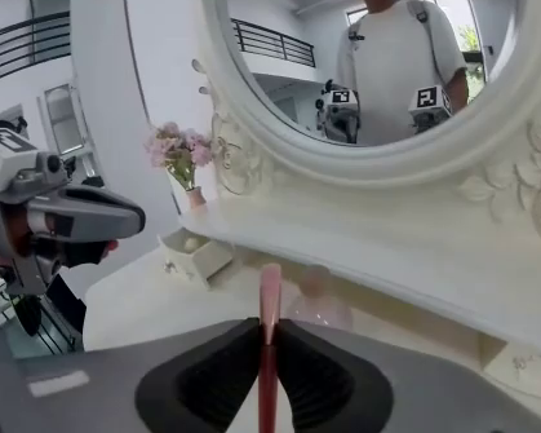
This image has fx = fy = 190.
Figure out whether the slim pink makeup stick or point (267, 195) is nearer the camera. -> The slim pink makeup stick, it seems.
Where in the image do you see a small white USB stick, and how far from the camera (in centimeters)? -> The camera can't see the small white USB stick from here.
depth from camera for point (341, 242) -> Roughly 22.9 cm from the viewpoint.
